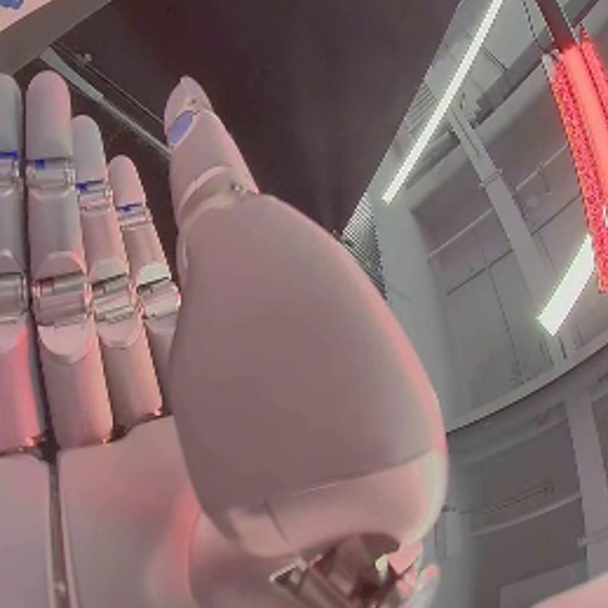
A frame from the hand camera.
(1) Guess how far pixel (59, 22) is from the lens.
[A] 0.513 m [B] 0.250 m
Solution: [B]
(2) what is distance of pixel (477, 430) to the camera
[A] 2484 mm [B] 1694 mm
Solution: [B]
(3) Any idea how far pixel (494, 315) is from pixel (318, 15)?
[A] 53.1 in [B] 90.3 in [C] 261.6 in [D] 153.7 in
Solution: [B]
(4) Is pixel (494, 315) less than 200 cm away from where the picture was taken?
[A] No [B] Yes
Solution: [A]
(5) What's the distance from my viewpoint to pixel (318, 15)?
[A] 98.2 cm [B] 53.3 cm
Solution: [A]
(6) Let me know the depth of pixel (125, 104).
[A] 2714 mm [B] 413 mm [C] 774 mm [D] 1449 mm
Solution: [C]
